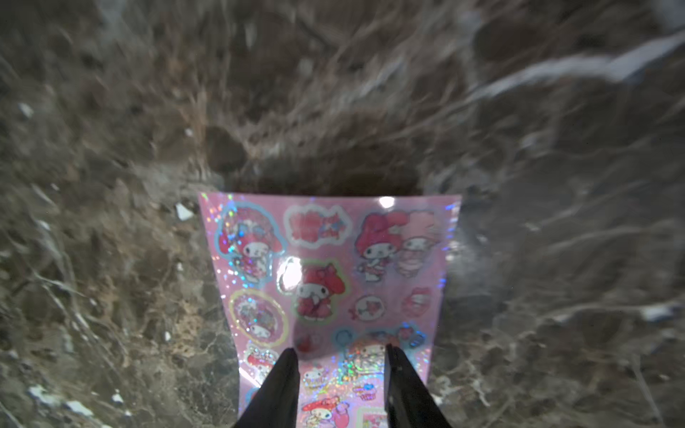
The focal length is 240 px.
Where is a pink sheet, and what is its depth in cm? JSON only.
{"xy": [334, 259], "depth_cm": 9.0}
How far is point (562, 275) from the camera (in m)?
0.090
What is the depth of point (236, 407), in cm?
12.2
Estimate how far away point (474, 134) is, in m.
0.080
